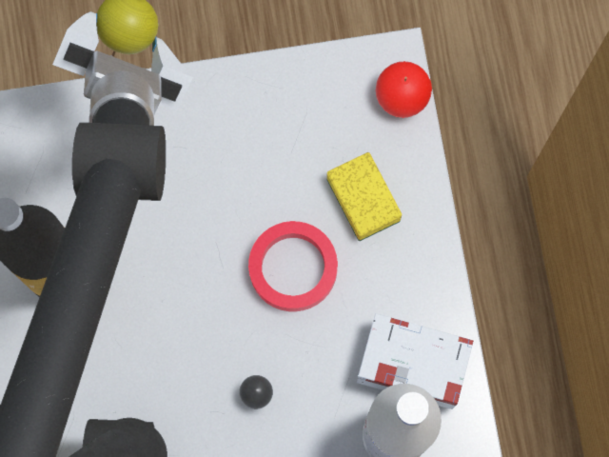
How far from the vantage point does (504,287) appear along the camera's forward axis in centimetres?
250.9

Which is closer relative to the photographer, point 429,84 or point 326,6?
point 429,84

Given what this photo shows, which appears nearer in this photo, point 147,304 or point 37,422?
point 37,422

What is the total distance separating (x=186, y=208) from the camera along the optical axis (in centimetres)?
163.9

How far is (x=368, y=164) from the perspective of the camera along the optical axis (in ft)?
5.31

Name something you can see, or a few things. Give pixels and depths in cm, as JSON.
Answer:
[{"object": "ball", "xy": [256, 391], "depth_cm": 154.5}, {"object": "bottle", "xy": [402, 422], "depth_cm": 130.0}]

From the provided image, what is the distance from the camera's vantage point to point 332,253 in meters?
1.60

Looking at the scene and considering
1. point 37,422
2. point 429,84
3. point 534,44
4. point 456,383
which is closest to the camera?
point 37,422

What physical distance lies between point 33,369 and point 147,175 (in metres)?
0.22

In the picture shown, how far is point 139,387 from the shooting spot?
1.59 m

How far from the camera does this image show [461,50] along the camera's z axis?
2.62m

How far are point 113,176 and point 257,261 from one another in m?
0.52

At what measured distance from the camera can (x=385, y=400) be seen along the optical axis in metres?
1.37

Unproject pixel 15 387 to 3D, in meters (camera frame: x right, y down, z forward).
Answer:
(-0.208, 0.114, 0.961)

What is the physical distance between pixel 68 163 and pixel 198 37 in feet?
3.36

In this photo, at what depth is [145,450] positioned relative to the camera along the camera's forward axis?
1437mm

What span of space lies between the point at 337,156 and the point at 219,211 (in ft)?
0.53

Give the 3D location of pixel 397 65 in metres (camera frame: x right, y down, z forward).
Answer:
(0.113, -0.198, 1.622)
